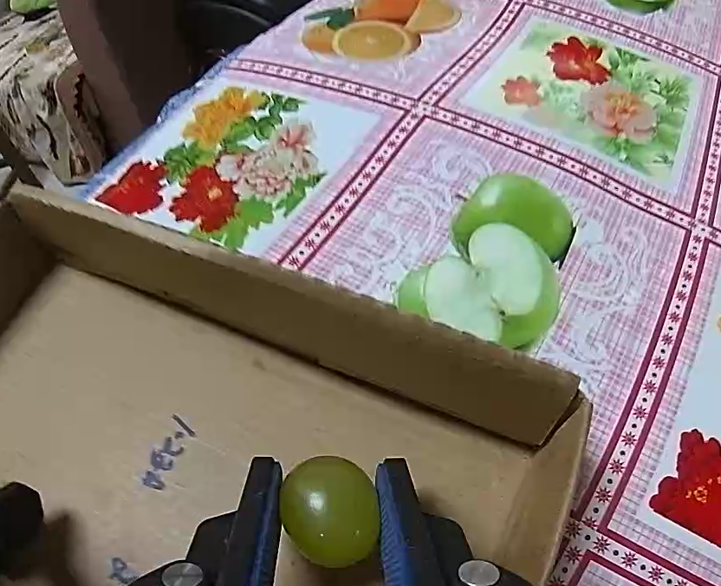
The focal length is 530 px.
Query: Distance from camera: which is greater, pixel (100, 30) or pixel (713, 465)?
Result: Pixel (100, 30) lies farther out.
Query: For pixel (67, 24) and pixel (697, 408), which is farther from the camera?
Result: Pixel (67, 24), I'd say.
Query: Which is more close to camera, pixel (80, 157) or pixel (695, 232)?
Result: Pretty sure it's pixel (695, 232).
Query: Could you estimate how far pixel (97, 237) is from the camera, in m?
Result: I'd estimate 0.160 m.
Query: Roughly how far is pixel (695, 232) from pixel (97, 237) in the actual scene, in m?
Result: 0.212 m or so.
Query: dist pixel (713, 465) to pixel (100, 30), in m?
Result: Approximately 1.237 m.
